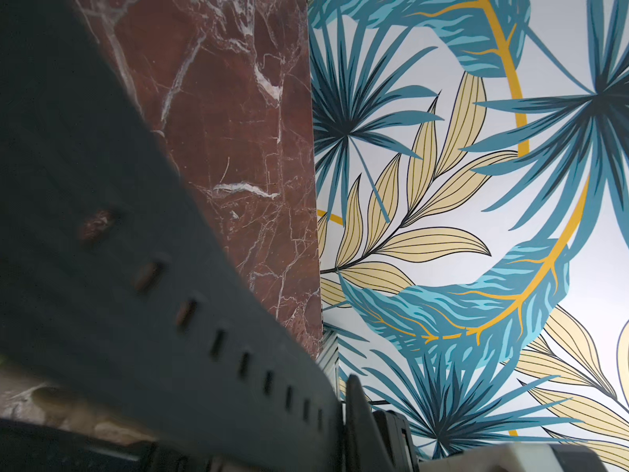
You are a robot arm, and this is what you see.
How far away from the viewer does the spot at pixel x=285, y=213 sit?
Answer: 463 mm
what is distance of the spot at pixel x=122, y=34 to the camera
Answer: 240 mm
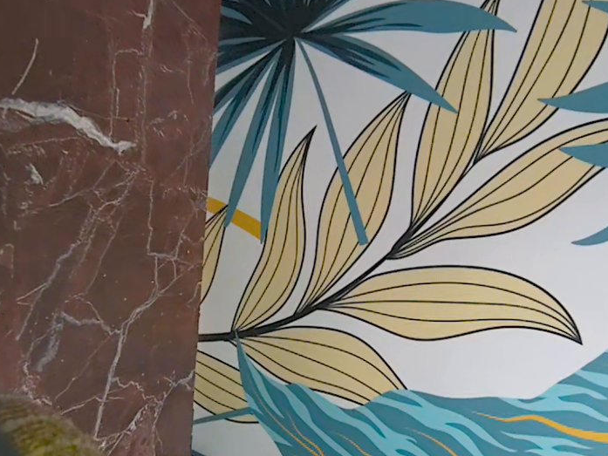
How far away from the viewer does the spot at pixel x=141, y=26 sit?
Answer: 414 mm
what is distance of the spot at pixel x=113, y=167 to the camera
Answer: 402 mm
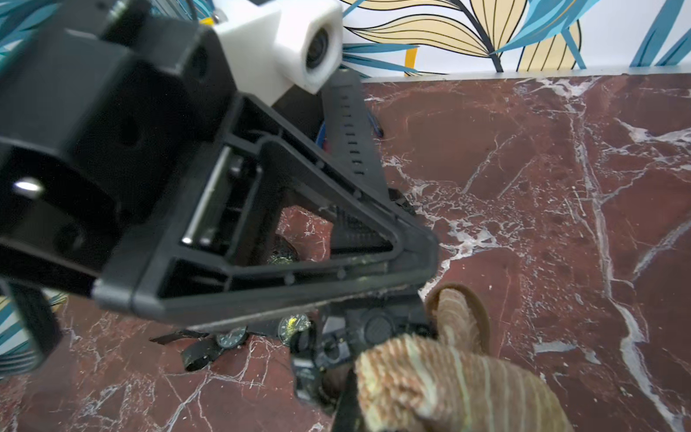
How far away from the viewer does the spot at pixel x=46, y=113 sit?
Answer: 59 mm
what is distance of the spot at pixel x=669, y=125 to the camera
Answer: 300 mm
